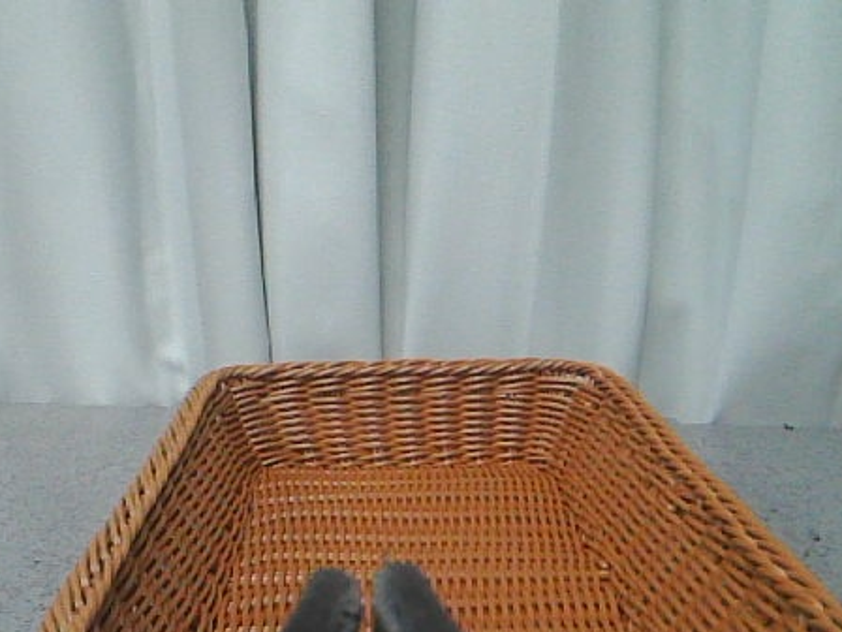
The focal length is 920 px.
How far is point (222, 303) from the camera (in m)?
0.662
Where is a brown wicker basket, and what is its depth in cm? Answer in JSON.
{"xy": [664, 631], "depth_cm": 35.5}
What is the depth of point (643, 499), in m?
0.414
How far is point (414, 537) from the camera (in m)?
0.454
